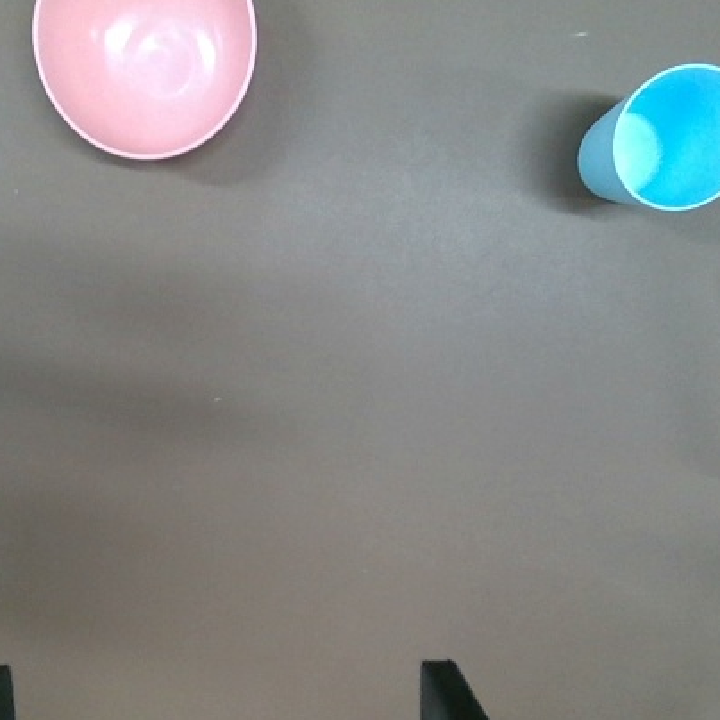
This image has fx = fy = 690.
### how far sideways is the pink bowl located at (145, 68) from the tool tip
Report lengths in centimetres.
Just about 6.4 cm left.

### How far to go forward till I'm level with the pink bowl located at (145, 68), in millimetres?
317 mm from the fingertips.

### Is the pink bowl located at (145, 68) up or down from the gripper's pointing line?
You'd move up.

